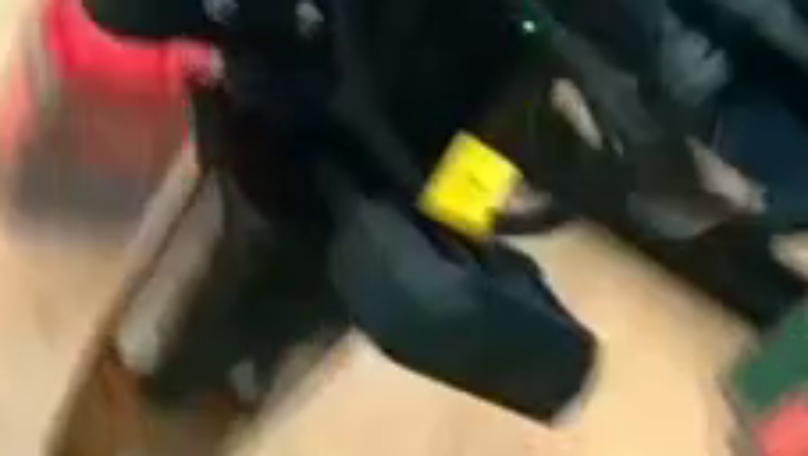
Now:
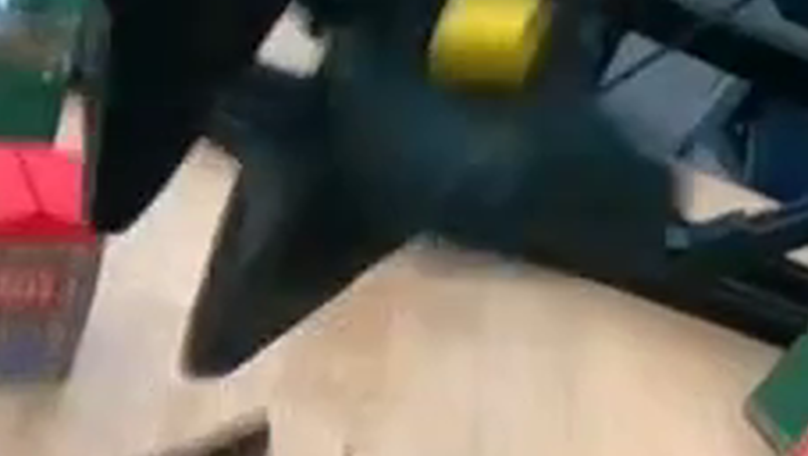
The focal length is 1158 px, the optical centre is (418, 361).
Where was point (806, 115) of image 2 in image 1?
[780, 113]
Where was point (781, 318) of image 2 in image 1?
[761, 298]
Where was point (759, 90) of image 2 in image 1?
[744, 78]
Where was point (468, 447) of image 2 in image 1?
hidden
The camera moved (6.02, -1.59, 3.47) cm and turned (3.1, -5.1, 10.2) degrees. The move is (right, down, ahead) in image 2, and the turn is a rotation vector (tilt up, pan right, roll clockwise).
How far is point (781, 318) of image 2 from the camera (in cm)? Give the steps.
Same point in image 1: (761, 298)
Lens distortion: small
With the camera's turn undone = (761, 298) rotated by (-3.1, 5.1, -10.2) degrees = (863, 289)
Disparity in x = 863 - 781 = 82 px
Pixels from centre = 863 - 418 = 445 px
Depth = (focal length × move right - pixels from centre × move ahead) / disparity = (1158 × 6.02 - 445 × 3.47) / 82 = (6971.16 - 1544.15) / 82 = 5427.01 / 82 = 66.2 cm
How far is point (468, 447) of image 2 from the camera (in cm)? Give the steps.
Same point in image 1: hidden, so can't triangulate
Estimated depth ≈ 51.8 cm
